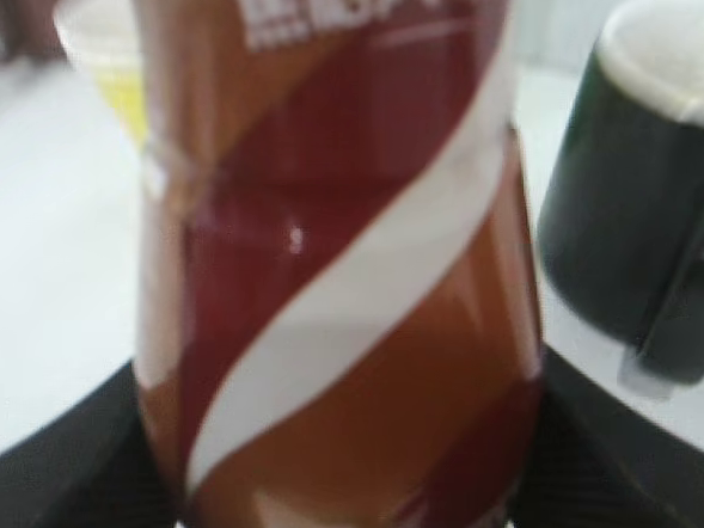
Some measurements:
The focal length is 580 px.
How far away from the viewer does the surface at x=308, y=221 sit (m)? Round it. 0.06 m.
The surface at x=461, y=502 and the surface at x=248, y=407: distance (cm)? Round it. 3 cm
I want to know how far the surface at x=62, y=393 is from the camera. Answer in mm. About 210 mm.
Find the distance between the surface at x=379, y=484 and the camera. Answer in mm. Maybe 72 mm.
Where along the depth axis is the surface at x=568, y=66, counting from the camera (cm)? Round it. About 34 cm from the camera.
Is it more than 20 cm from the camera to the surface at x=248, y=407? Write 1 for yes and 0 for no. 0
